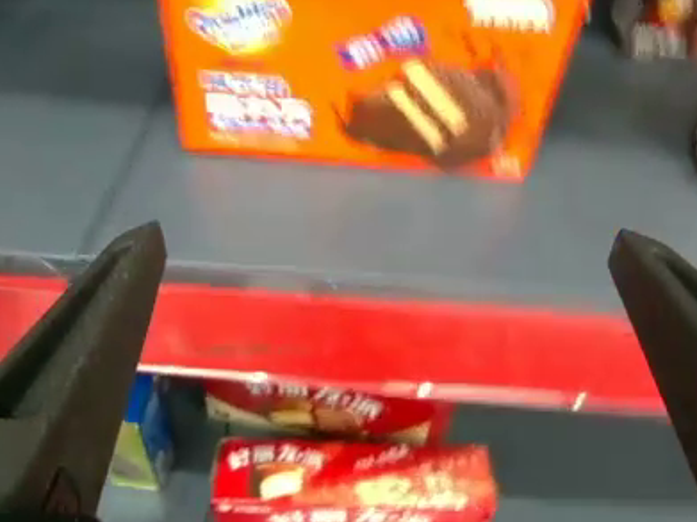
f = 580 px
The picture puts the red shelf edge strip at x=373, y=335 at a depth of 248 mm.
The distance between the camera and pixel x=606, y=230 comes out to 284 mm.
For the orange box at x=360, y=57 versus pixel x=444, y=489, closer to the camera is the orange box at x=360, y=57.
